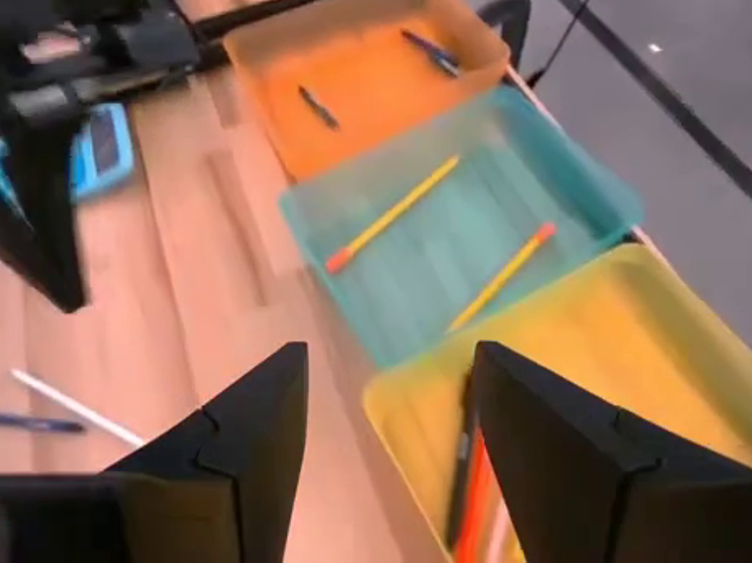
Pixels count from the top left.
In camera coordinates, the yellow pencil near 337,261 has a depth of five hundred two millimetres.
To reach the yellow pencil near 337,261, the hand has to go left.
